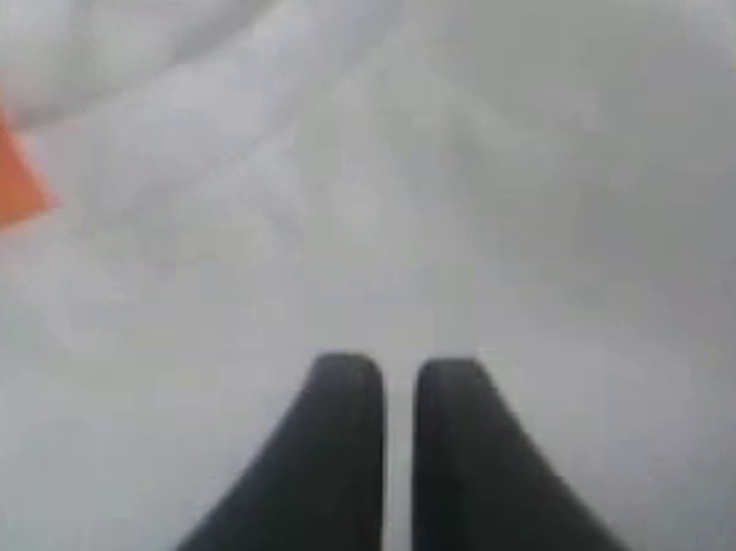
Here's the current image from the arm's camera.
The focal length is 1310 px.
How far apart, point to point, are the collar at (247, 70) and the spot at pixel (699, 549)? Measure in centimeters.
Approx. 9.1 centimeters
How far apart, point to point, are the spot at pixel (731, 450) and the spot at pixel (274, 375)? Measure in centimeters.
Approx. 6.5 centimeters
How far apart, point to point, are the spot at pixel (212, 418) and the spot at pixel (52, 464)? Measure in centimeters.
Approx. 2.0 centimeters
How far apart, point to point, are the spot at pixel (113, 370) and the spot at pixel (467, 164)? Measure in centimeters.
Approx. 5.9 centimeters
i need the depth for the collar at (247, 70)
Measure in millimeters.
Approx. 187 millimeters
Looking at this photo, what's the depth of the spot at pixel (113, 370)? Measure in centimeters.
Approx. 16.8 centimeters
